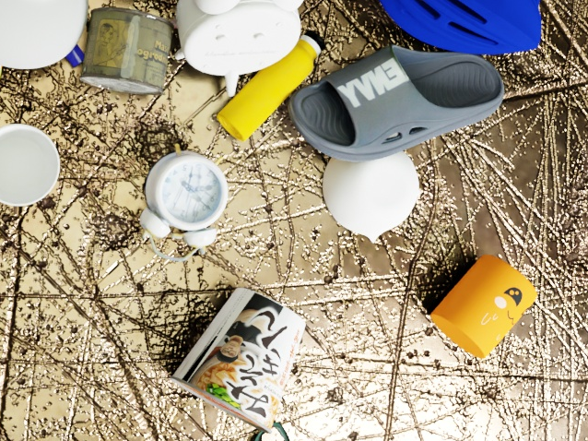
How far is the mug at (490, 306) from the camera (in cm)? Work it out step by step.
Endpoints: (515, 268), (452, 342)
Actual span: about 11.4 cm
Span in the image = sqrt((515 - 452)^2 + (342 - 268)^2) = 97 px
Focal length: about 850 px
Distance = focal length * actual span / span in the image = 850 * 11.4 / 97 = 99.9 cm
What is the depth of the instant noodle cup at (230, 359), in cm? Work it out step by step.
Endpoints: (273, 299), (218, 407)
Actual span: about 13.2 cm
Span in the image = sqrt((273 - 218)^2 + (407 - 299)^2) = 121 px
Distance = focal length * actual span / span in the image = 850 * 13.2 / 121 = 92.7 cm
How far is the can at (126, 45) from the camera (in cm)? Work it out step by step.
Endpoints: (86, 38), (171, 53)
Actual span: about 9.0 cm
Span in the image = sqrt((171 - 86)^2 + (53 - 38)^2) = 86 px
Distance = focal length * actual span / span in the image = 850 * 9.0 / 86 = 89.0 cm
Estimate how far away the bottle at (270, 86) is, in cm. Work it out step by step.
Endpoints: (319, 37), (226, 131)
Actual span: about 14.9 cm
Span in the image = sqrt((319 - 226)^2 + (131 - 37)^2) = 132 px
Distance = focal length * actual span / span in the image = 850 * 14.9 / 132 = 95.9 cm
